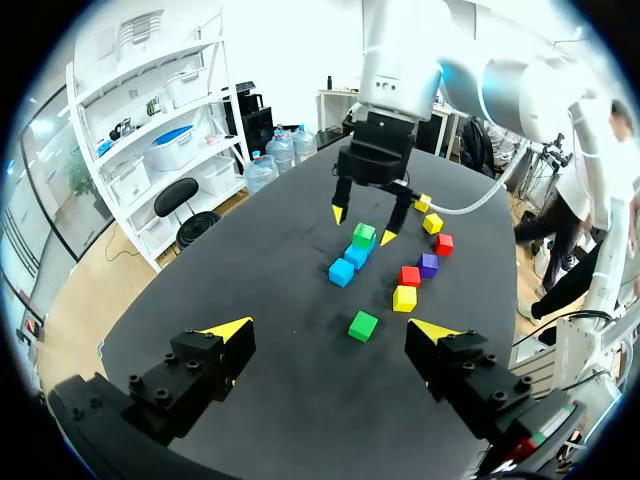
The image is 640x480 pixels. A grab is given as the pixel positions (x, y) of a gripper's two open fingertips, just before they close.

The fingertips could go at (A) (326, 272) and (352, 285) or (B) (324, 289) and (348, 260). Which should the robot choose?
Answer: A

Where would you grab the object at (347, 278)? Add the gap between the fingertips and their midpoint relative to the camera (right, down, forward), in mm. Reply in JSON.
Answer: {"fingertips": [[328, 268], [354, 283]], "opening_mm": 53, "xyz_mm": [20, 53, 349]}

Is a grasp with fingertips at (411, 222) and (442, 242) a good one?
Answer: No

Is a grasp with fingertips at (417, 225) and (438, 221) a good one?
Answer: Yes

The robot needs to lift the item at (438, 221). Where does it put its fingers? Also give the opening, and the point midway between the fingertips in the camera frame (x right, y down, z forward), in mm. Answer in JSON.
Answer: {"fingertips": [[417, 217], [446, 236]], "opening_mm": 81, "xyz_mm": [227, -40, 427]}

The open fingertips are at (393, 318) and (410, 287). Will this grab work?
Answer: No

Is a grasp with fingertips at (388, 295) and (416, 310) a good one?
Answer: Yes

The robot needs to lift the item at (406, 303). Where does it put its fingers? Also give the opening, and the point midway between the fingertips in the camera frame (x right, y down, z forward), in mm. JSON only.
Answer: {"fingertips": [[387, 300], [417, 302]], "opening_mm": 52, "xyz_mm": [116, 91, 313]}

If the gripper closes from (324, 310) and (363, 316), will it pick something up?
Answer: No

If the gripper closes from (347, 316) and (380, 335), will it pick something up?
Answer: Yes

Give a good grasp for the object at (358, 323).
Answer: [[346, 321], [377, 336]]

